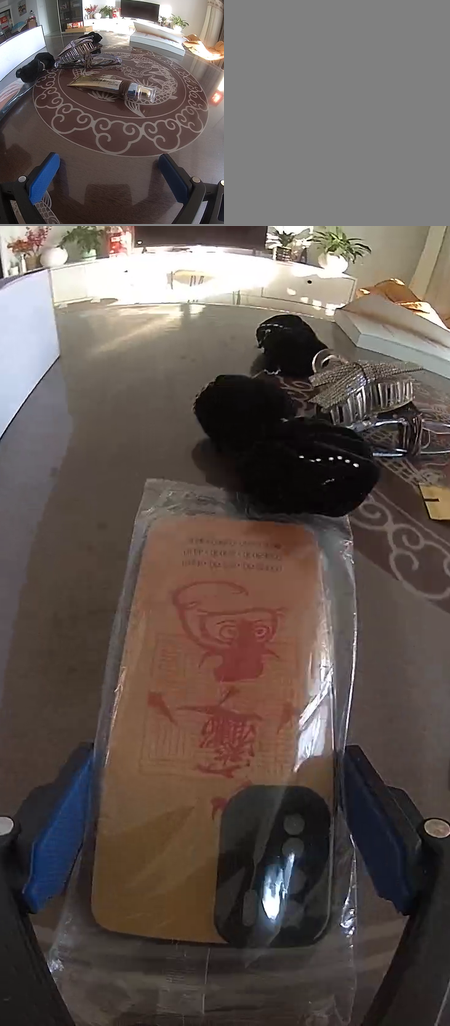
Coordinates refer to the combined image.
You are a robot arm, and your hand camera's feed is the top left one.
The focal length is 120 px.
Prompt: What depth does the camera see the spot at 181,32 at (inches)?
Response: approx. 71.7 inches

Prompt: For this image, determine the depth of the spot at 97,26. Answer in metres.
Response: approx. 2.390 metres

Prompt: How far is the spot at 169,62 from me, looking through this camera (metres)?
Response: approx. 0.270 metres

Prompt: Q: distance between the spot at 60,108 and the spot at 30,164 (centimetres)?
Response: approx. 8.4 centimetres

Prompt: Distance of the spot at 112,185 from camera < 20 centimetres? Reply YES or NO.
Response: YES

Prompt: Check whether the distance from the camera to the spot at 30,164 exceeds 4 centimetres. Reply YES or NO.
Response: YES

